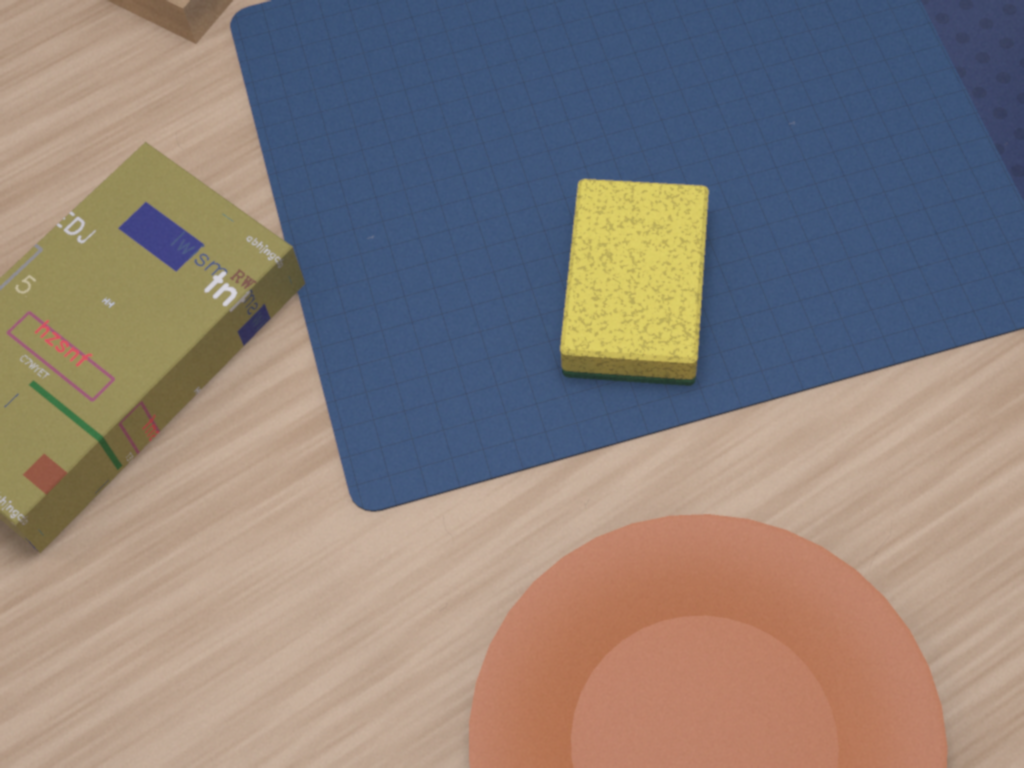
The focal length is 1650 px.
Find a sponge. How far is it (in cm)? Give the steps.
Position in the image: (635, 282)
Edge pixels: (627, 381), (640, 182)
Size in the image = sqrt((640 - 627)**2 + (381 - 182)**2) = 199 px
Actual size ~ 9.9 cm
Distance = focal length * actual size / size in the image = 1650 * 9.9 / 199 = 82.1 cm
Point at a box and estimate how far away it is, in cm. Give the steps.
Position in the image: (122, 331)
Edge pixels: (20, 259), (177, 413)
Size in the image = sqrt((177 - 20)**2 + (413 - 259)**2) = 220 px
Actual size ~ 10.5 cm
Distance = focal length * actual size / size in the image = 1650 * 10.5 / 220 = 78.8 cm
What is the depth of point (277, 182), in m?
0.836
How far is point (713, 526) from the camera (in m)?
0.722
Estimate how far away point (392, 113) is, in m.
0.851
